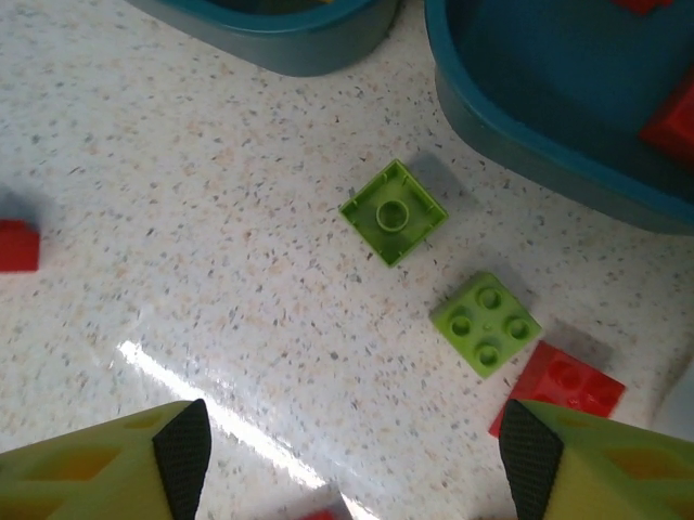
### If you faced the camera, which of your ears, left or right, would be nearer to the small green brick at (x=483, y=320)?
left

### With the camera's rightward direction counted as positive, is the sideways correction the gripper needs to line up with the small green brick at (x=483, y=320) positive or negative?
positive

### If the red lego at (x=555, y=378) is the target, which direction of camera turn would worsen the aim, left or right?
left

